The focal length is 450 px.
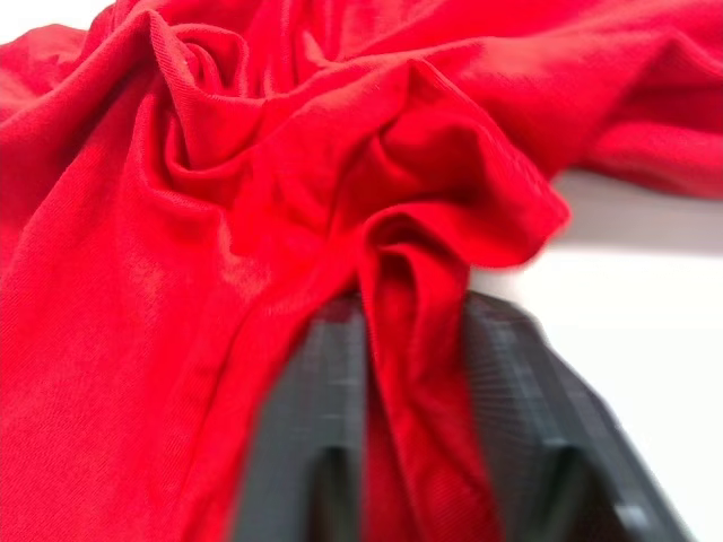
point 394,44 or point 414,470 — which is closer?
point 414,470

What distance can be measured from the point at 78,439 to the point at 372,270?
6.9 centimetres

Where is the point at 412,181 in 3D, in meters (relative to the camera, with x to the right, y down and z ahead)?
(0.010, -0.018, 0.089)

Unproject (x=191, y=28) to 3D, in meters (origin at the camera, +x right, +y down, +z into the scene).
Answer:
(-0.043, -0.061, 0.111)

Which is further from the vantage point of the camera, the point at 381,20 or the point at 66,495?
the point at 381,20

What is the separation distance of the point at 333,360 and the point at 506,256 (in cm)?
3.8

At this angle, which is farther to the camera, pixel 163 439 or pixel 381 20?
pixel 381 20

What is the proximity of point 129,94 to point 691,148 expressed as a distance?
0.130 meters

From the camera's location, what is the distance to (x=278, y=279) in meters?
0.094

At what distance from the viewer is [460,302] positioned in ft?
0.270

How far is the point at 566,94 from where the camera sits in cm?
7.8

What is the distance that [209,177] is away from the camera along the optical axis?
0.104 m

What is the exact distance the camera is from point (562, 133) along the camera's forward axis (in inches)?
3.20

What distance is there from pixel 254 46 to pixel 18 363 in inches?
3.78

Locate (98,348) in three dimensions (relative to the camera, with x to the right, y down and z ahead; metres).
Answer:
(-0.059, 0.017, 0.098)

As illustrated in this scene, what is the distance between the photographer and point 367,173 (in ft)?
0.306

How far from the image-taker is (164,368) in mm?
93

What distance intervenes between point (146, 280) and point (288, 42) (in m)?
0.072

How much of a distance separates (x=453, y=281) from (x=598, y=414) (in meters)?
0.032

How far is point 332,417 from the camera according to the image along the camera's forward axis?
0.201 feet

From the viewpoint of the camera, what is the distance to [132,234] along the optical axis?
10.4 centimetres
